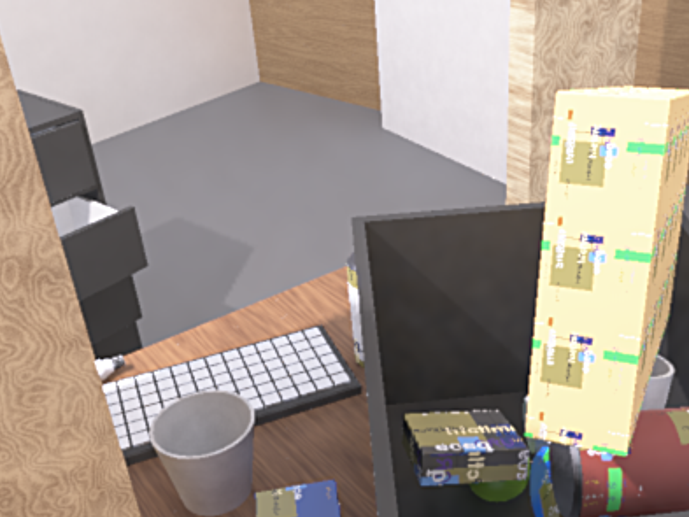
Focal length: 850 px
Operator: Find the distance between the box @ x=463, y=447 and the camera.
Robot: Approximately 65.3 cm.
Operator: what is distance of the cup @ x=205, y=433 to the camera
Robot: Approximately 81.5 cm.
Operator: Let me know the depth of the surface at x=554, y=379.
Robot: Approximately 46.3 cm.
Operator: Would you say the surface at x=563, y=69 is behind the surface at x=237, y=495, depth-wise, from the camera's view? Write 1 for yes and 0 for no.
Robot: 1
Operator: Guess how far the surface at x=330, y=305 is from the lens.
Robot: Approximately 106.6 cm.
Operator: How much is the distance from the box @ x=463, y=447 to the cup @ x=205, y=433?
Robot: Approximately 27.7 cm.
